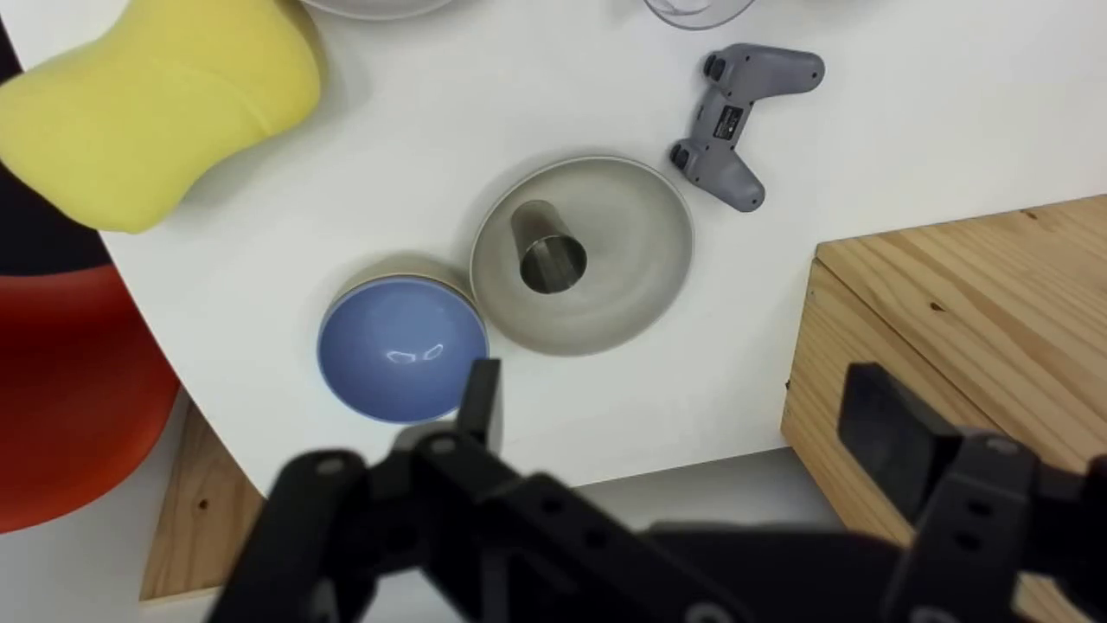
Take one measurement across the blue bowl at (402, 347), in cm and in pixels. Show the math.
Real span ≈ 15.0 cm
Opposite edges: (317, 349), (489, 349)
Apparent span = 489 - 317 = 172 px
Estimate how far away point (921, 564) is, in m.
0.08
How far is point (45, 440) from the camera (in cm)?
73.3
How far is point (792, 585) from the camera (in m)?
0.09
